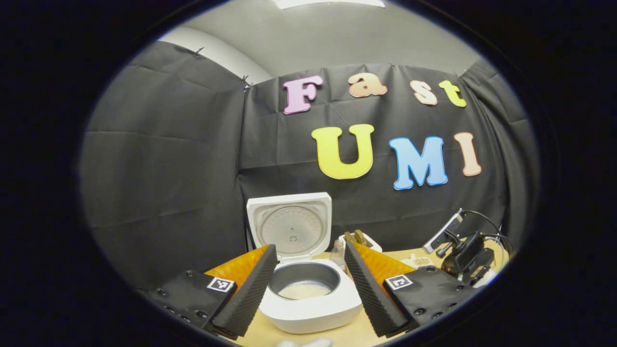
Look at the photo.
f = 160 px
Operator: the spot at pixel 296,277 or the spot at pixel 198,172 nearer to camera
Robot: The spot at pixel 296,277.
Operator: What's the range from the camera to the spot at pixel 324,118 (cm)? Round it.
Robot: 88 centimeters.
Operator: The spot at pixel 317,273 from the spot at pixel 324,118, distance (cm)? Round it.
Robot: 90 centimeters.
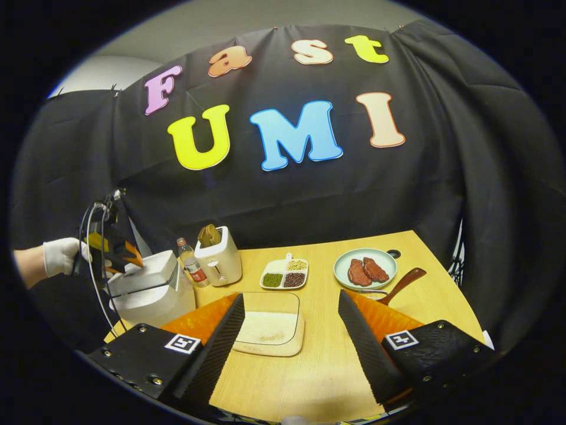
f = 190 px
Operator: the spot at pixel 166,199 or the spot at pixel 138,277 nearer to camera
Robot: The spot at pixel 138,277.
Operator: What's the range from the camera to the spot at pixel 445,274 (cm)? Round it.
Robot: 39 centimeters.
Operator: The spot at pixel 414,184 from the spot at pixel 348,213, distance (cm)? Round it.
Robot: 35 centimeters.
